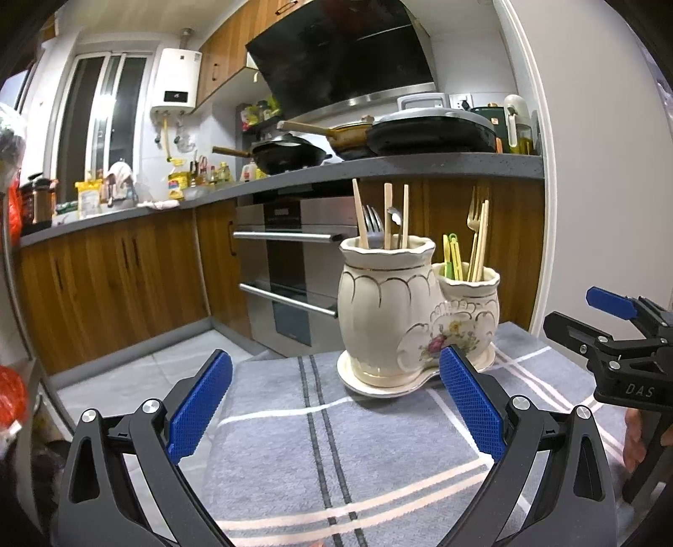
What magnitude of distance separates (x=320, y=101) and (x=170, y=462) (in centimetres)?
146.8

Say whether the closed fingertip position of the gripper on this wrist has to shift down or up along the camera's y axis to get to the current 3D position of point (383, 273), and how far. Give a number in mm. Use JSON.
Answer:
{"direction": "up", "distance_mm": 39}

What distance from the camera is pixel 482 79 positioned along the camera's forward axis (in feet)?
2.332

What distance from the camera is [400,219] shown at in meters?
0.252

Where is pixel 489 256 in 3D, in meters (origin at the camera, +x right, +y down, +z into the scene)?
(0.309, -0.045, 0.457)

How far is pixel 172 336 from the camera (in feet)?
4.103

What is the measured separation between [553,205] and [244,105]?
196.8cm

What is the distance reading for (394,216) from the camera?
0.255m

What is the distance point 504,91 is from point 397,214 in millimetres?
1023

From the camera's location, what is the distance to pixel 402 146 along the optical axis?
49.0cm

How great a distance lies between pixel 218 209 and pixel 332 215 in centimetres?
68.1

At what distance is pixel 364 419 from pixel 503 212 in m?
0.444

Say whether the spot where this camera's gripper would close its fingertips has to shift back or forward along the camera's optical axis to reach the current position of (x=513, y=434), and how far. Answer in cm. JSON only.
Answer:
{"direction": "back", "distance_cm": 8.0}

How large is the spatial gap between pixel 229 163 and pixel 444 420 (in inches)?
77.26

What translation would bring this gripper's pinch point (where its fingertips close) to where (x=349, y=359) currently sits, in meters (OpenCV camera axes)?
(0.015, 0.055, 0.146)

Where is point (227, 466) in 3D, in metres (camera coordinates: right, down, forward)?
(-0.088, 0.152, 0.154)

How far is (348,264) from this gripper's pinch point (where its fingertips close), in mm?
100

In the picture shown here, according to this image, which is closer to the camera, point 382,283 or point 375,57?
point 382,283

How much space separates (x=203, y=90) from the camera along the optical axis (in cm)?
130.3

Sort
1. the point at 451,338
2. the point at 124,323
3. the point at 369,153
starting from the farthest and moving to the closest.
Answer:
the point at 124,323 > the point at 369,153 > the point at 451,338

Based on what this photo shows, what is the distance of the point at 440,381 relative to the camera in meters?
0.258

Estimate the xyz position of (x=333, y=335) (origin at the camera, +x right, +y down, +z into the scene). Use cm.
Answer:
(-1.1, 17.9, 79.9)

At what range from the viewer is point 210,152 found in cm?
151.9

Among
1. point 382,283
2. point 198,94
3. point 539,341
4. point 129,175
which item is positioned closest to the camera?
point 382,283

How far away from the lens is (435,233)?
0.522 metres

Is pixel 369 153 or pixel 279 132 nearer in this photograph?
pixel 369 153

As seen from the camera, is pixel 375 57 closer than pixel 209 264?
Yes
